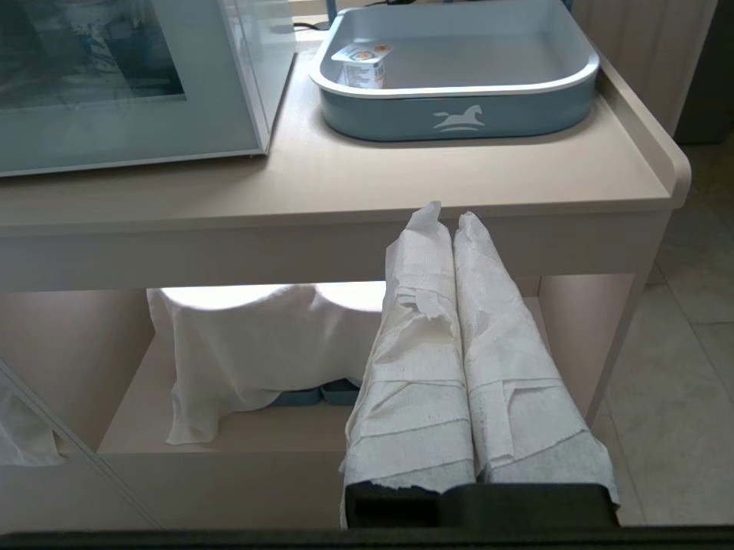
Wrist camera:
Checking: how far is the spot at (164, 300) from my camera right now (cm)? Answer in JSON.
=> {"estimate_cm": 85.7}
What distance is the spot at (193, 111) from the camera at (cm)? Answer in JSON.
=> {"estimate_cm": 53.2}
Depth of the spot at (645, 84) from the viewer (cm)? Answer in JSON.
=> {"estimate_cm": 105.5}
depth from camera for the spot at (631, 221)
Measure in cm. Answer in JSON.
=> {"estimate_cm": 47.4}
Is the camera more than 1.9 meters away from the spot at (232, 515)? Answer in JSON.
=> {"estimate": false}
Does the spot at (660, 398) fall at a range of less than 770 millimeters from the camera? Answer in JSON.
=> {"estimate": false}
